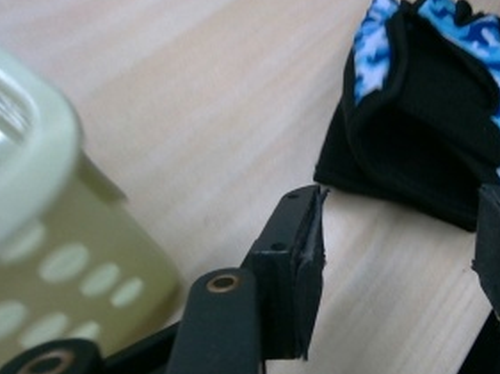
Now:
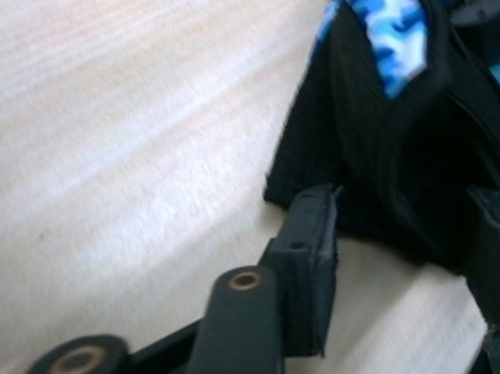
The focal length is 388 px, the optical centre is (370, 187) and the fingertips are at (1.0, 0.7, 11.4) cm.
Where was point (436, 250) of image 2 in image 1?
[452, 212]
